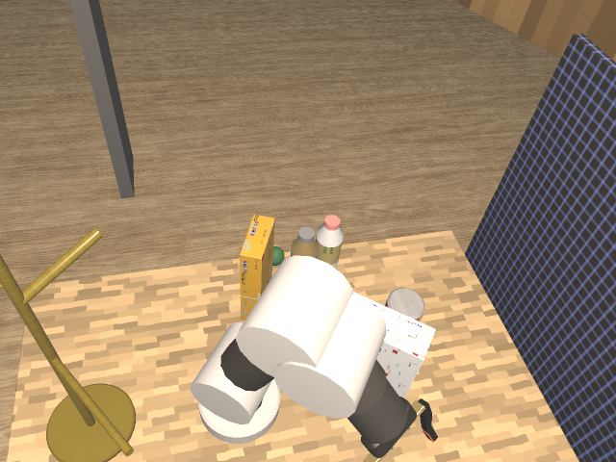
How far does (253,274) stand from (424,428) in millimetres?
356

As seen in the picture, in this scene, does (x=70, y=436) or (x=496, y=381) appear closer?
(x=70, y=436)

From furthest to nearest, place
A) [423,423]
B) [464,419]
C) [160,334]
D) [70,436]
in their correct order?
[160,334] → [464,419] → [70,436] → [423,423]

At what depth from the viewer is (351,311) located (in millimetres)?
603

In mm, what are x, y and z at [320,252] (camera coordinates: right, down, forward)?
(24, 44, 1042)

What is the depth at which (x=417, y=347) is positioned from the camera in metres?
0.722

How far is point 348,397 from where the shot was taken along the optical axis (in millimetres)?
557

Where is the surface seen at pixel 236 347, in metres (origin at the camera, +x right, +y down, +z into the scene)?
(-0.095, 0.154, 0.682)

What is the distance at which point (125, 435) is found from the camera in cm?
80.7

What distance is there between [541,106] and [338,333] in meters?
0.646

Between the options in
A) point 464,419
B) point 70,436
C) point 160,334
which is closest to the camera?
point 70,436

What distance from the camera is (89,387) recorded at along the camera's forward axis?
33.59 inches

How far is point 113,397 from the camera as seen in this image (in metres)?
0.846

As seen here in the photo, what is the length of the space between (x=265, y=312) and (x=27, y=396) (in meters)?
0.537

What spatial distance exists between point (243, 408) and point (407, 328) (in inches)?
10.17

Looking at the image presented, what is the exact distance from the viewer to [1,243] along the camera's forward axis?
7.277 feet

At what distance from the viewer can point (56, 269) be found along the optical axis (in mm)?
569

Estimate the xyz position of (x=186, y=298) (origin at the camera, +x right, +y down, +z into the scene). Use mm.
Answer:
(-235, 131, 999)

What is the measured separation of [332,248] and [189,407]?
0.393m

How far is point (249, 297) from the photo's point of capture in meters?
0.919

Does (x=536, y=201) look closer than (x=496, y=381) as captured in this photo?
No

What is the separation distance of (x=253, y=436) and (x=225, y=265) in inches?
14.29
